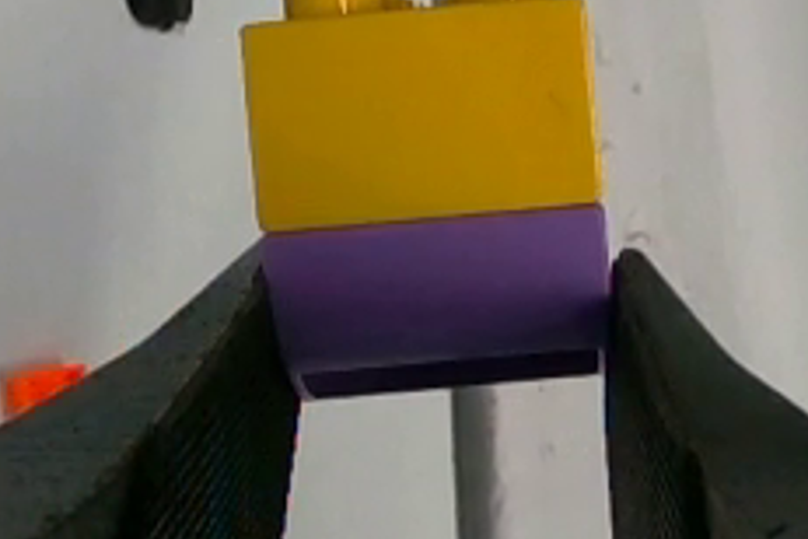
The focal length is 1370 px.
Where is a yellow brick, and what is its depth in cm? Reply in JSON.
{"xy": [390, 113], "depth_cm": 12.1}
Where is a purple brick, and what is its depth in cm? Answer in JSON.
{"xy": [477, 299], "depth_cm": 12.4}
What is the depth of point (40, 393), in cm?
30.9
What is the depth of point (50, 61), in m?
0.341
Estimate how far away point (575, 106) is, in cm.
12.1
